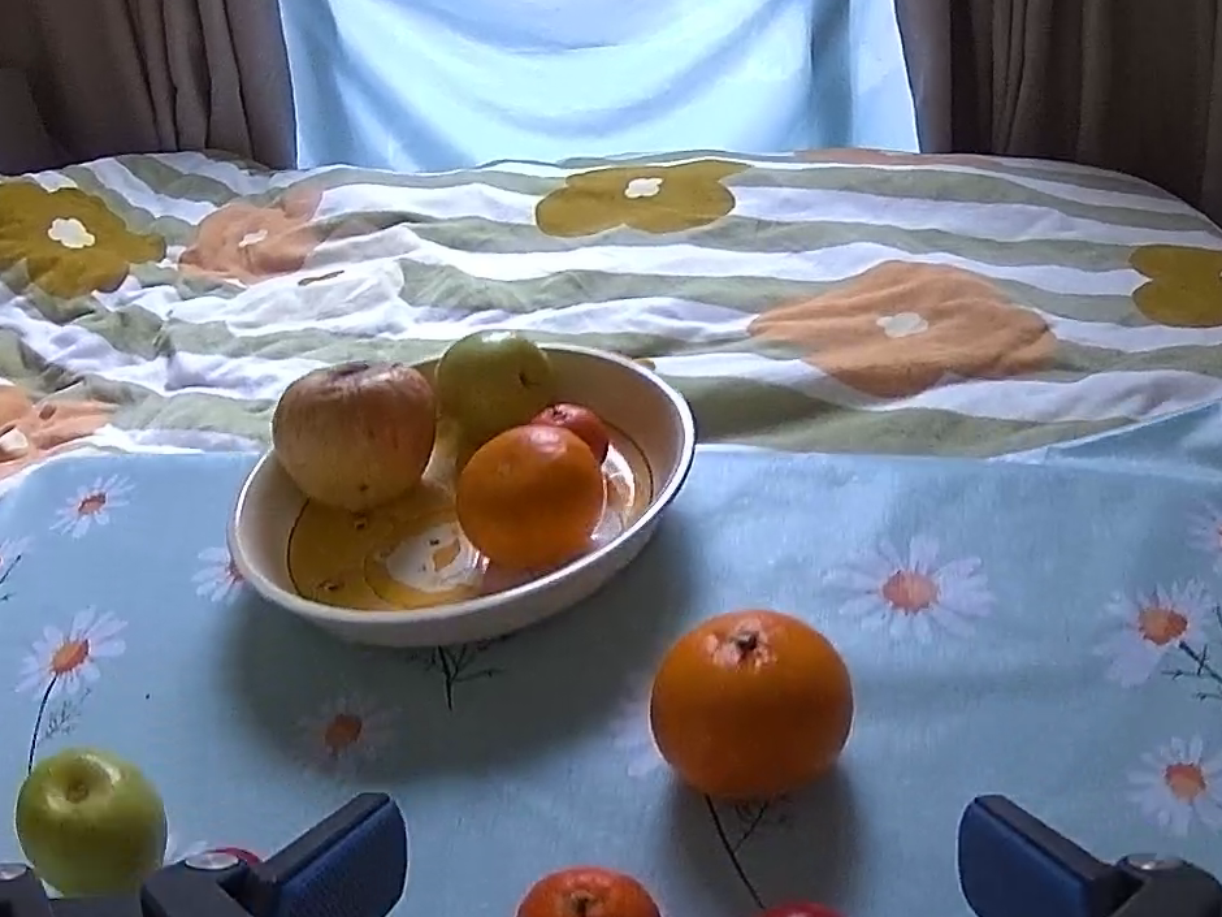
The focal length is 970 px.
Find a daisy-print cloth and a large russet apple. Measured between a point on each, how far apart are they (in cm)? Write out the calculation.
Daisy-print cloth: pixel (1129, 631), depth ≈ 33.8 cm
Large russet apple: pixel (355, 432), depth ≈ 38.6 cm
Gap across the image ≈ 31.5 cm
Depth gap = 38.6 - 33.8 = 4.8 cm
Total distance = sqrt(gap across the image^2 + depth gap^2) = sqrt(31.5^2 + 4.8^2) = 31.9 cm
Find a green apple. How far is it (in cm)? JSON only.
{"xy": [89, 813], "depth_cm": 26.1}
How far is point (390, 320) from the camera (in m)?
1.042
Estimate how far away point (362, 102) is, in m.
1.614
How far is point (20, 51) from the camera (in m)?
1.357
